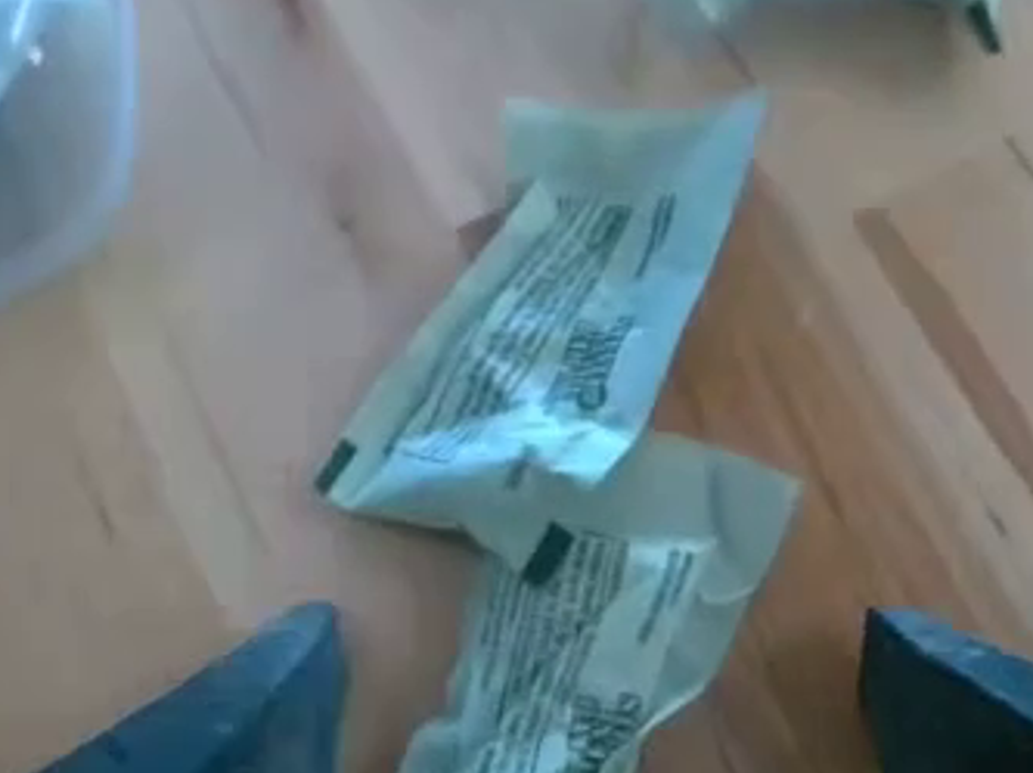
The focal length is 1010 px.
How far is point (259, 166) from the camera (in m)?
0.124
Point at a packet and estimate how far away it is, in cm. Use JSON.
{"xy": [500, 417], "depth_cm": 10.7}
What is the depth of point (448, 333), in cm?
11.3
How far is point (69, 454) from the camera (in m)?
0.115
